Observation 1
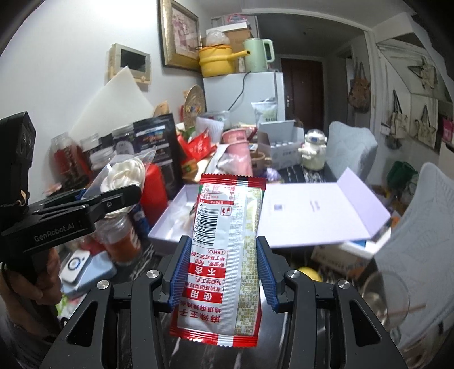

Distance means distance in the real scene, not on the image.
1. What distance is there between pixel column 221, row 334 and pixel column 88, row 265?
Roughly 0.374 m
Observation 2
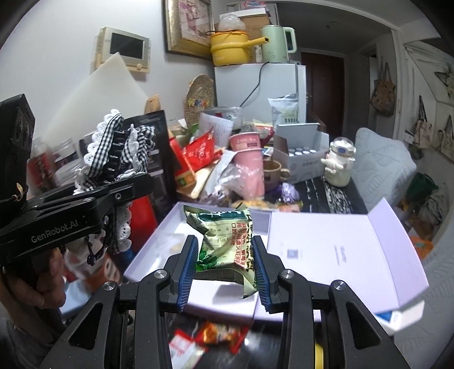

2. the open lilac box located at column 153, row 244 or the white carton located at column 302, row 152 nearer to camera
The open lilac box
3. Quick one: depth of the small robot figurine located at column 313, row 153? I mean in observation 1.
Roughly 0.597 m
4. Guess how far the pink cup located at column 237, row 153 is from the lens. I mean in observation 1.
Roughly 0.545 m
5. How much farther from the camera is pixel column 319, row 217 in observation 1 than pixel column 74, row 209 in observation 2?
0.243 m
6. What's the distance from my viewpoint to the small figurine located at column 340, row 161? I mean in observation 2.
Roughly 0.479 m
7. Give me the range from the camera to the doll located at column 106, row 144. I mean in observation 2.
Roughly 0.123 m
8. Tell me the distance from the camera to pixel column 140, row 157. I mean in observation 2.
Roughly 0.155 m
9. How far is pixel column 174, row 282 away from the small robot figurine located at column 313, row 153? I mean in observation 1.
Roughly 0.670 m
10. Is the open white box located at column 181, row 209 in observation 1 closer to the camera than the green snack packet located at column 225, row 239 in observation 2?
No
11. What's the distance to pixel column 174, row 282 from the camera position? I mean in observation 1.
Roughly 0.076 m
